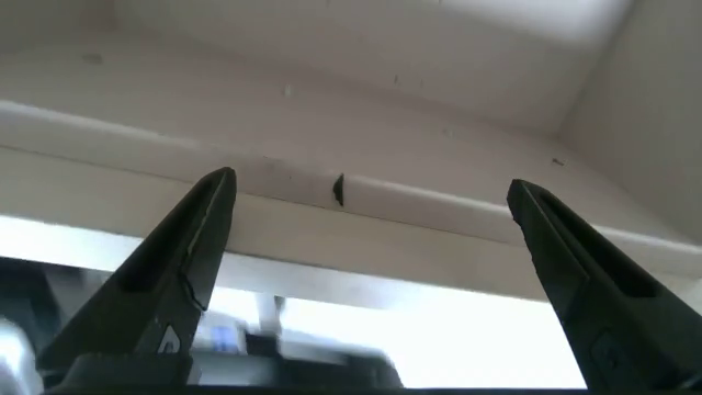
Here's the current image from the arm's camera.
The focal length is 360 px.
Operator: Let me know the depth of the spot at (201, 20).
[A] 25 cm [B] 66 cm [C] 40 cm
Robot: [A]
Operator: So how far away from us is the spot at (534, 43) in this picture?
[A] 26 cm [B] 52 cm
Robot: [A]
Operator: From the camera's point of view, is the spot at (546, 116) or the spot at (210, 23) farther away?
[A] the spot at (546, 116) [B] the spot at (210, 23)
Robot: [A]
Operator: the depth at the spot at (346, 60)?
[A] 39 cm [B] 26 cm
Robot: [B]
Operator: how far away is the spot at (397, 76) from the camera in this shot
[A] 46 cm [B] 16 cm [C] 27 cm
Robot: [C]
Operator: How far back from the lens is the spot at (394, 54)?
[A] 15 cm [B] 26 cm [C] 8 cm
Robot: [B]
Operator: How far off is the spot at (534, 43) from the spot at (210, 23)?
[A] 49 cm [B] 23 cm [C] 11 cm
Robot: [B]
